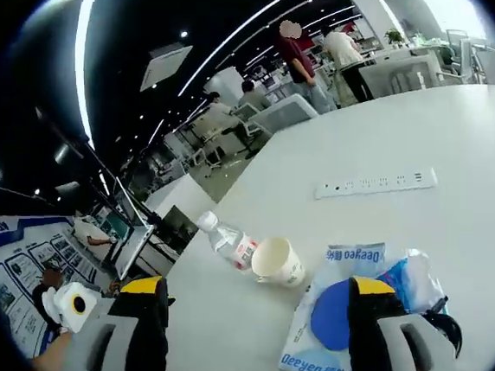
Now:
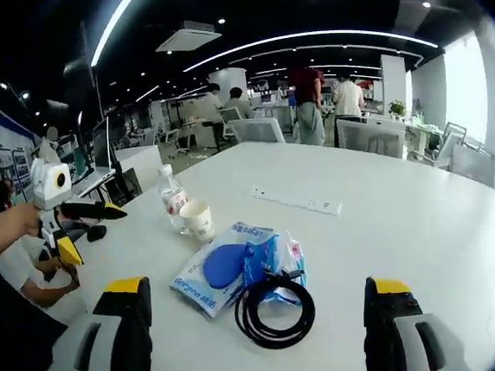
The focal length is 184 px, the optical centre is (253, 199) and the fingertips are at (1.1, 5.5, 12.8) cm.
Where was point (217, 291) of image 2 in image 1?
[340, 353]
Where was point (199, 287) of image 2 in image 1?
[316, 358]
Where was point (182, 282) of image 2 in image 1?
[292, 360]
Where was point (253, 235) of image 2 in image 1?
[361, 259]
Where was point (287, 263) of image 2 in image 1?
[431, 297]
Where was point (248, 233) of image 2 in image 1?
[353, 258]
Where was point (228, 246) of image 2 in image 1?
[333, 287]
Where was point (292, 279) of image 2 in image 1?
[437, 313]
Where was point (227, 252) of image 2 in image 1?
[335, 296]
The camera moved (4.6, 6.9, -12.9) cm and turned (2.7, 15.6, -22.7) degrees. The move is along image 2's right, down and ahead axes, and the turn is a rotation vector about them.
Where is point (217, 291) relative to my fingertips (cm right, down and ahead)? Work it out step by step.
Match in image 1: (340, 353)
Lens distortion: too large to triangulate
Depth by eye ≈ 29.0 cm
Right of the camera ≈ -6.3 cm
Down from the camera ≈ 16.1 cm
From the fingertips = (right, down, depth) - fingertips = (-6.3, 16.1, 29.0) - (1.1, 5.5, 12.8) = (-7.4, 10.6, 16.2) cm
Between the fingers? no
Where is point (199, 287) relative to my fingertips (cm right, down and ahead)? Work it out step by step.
Match in image 1: (316, 358)
Lens distortion: too large to triangulate
Depth by eye ≈ 28.9 cm
Right of the camera ≈ -9.6 cm
Down from the camera ≈ 15.7 cm
From the fingertips = (right, down, depth) - fingertips = (-9.6, 15.7, 28.9) - (1.1, 5.5, 12.8) = (-10.7, 10.2, 16.1) cm
Between the fingers? no
